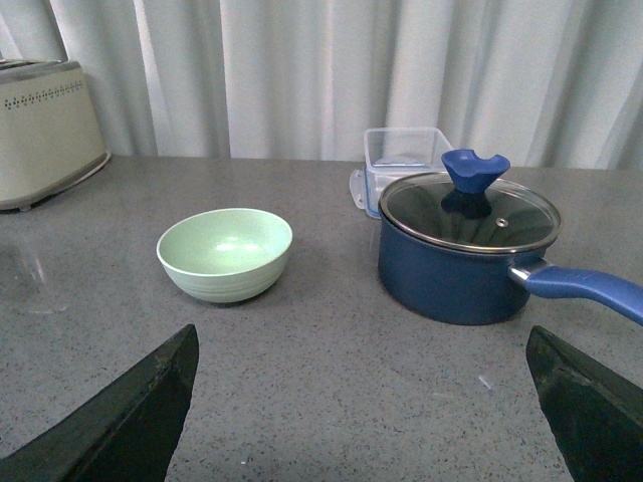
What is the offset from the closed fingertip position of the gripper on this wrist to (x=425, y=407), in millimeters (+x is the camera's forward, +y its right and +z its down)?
(200, 70, 99)

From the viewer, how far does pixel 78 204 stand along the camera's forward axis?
0.61 m

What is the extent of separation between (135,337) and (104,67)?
58.9 centimetres

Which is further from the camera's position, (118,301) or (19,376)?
(118,301)

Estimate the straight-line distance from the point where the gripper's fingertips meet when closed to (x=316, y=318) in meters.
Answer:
0.29

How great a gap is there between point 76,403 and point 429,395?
10.67 inches

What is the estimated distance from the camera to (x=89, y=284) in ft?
1.42

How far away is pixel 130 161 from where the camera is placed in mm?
776

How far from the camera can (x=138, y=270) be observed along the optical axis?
1.494 feet

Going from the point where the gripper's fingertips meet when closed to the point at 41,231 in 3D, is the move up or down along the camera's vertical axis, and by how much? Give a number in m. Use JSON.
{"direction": "up", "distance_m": 0.042}

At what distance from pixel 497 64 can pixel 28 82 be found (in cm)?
72.6

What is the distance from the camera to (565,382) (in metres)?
0.09

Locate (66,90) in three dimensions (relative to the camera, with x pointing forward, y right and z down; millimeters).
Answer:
(642, -414, -251)

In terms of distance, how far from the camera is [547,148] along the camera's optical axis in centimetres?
75.9

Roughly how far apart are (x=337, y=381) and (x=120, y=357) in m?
0.19

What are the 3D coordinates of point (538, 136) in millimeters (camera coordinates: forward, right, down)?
(737, 401, -204)

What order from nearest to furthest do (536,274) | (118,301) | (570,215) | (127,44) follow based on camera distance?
(536,274) < (118,301) < (570,215) < (127,44)

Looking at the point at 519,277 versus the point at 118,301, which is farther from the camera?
the point at 118,301

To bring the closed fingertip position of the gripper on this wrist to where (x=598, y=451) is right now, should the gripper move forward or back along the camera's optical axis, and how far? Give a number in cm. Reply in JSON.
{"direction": "back", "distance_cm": 2.3}

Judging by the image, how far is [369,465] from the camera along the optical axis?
0.858ft

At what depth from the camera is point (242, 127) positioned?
76.1 cm

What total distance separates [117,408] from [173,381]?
15mm

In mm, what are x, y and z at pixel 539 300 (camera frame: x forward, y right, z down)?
(410, 223, 57)

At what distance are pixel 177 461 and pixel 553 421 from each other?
9.92 inches

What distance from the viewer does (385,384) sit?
1.047 feet

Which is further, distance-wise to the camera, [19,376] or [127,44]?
[127,44]

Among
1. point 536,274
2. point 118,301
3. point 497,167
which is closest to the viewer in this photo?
point 536,274
